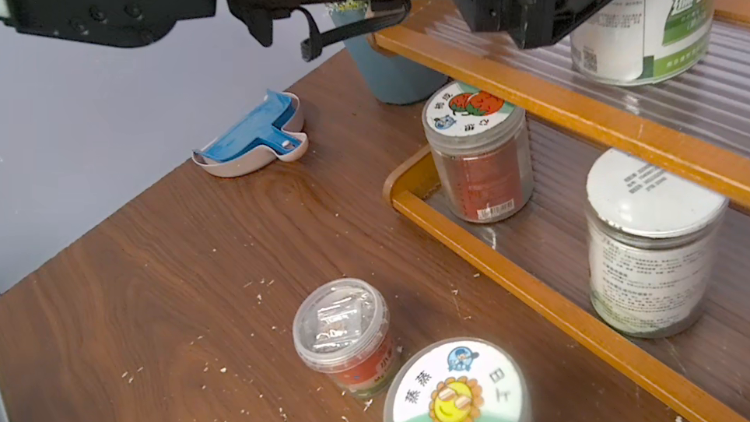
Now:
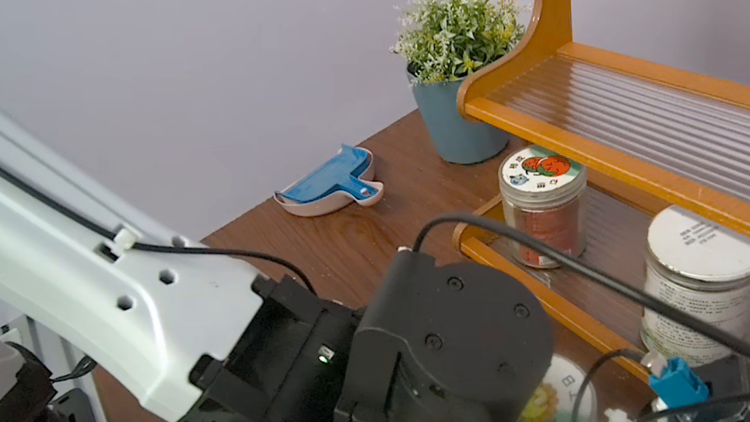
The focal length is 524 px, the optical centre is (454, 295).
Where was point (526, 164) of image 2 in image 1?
[454, 103]
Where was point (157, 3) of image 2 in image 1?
out of view
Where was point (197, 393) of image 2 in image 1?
moved
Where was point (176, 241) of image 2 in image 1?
moved
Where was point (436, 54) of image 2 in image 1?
out of view
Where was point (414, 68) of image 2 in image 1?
out of view
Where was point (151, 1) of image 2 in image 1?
out of view
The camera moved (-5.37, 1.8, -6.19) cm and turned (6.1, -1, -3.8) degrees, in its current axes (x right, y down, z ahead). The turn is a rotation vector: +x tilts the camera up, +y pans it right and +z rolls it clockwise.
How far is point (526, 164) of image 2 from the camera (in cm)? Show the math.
Match in image 1: (454, 103)
Lens distortion: small, but non-square pixels can throw off triangulation
Estimated depth ≈ 49.7 cm
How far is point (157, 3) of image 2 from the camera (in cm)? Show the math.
Match in image 1: out of view, so can't triangulate
Estimated depth ≈ 62.0 cm
